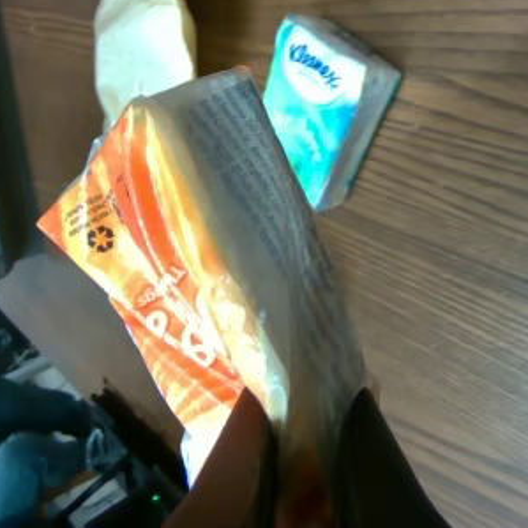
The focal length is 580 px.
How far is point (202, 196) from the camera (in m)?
0.083
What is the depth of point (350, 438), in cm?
7.5
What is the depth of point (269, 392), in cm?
7.8
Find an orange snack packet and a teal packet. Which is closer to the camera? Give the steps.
Orange snack packet: pixel (182, 219), depth ≈ 8.3 cm
Teal packet: pixel (332, 83), depth ≈ 23.3 cm
Compare the depths: 8.3 < 23.3
Answer: orange snack packet
